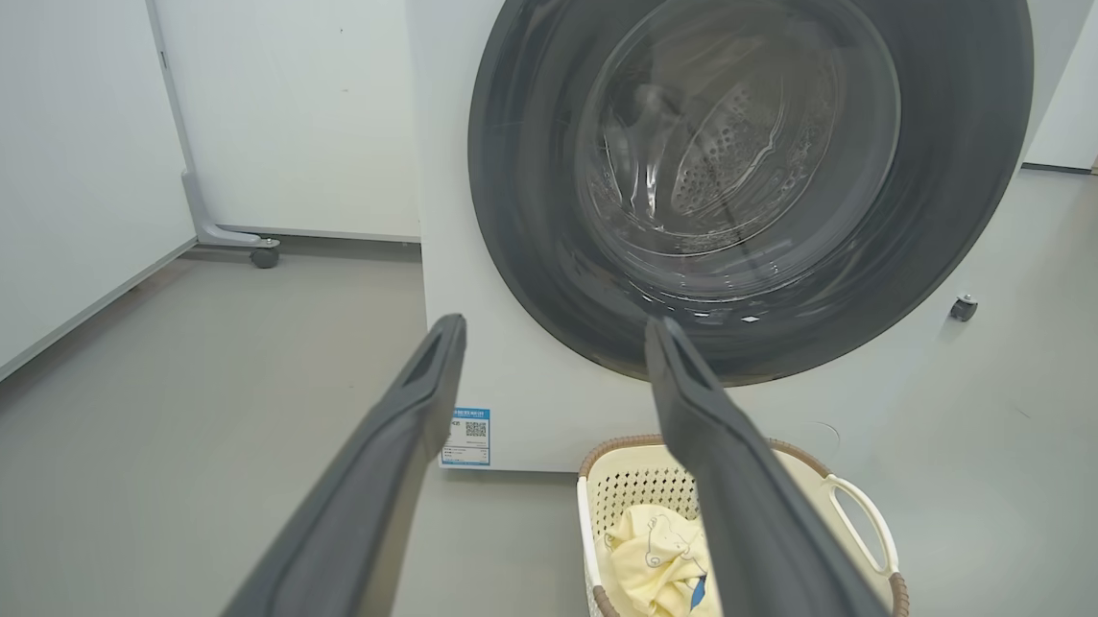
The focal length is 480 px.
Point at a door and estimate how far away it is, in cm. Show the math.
Position in the image: (535, 100)
Opposite edges: (468, 155), (1017, 155)
Size in the image = 1017 − 468 = 549 px
Real size ≈ 46.2 cm
Distance from the camera = focal length × real size ÷ size in the image = 480 × 46.2 ÷ 549 = 40.4 cm
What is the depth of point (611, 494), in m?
0.530
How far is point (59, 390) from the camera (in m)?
0.733
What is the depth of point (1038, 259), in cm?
148.5
